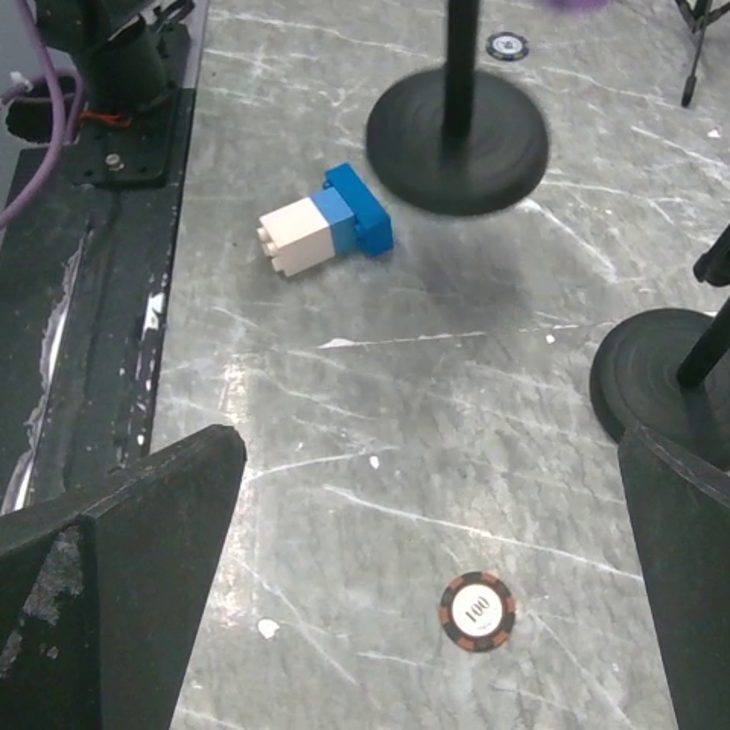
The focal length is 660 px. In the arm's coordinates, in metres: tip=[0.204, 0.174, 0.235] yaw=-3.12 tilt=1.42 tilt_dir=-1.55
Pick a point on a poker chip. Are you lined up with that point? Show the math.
Poker chip: at (478, 612)
Spot straight below the gripper: (428, 628)
Gap right in the image ≈ 0.026 m
Gap up in the image ≈ 0.008 m
Image right, in the arm's axes = (cos(yaw), sin(yaw)) = (cos(-3.12), sin(-3.12)) = (-1.000, -0.022)
Image up, in the arm's axes = (-sin(yaw), cos(yaw)) = (0.022, -1.000)
Move = gap right * image right + gap up * image up = 0.026 * (-1.000, -0.022) + 0.008 * (0.022, -1.000) = (-0.026, -0.009) m
Goal = tip + move = (0.204, 0.174) + (-0.026, -0.009) = (0.178, 0.165) m
Length of the move = sqrt((-0.026)^2 + (-0.009)^2) = 0.028 m
Lined up (within 0.02 m)? 0.028 >= 0.02, so no
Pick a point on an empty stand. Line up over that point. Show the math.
Empty stand: at (692, 382)
Spot straight below the gripper: (428, 628)
Gap right in the image ≈ 0.156 m
Gap up in the image ≈ 0.137 m
Image right, in the arm's axes = (cos(yaw), sin(yaw)) = (cos(-3.12), sin(-3.12)) = (-1.000, -0.022)
Image up, in the arm's axes = (-sin(yaw), cos(yaw)) = (0.022, -1.000)
Move = gap right * image right + gap up * image up = 0.156 * (-1.000, -0.022) + 0.137 * (0.022, -1.000) = (-0.153, -0.140) m
Goal = tip + move = (0.204, 0.174) + (-0.153, -0.140) = (0.051, 0.034) m
Length of the move = sqrt((-0.153)^2 + (-0.140)^2) = 0.207 m
Lined up before moving (within 0.02 m)? 0.207 >= 0.02, so no
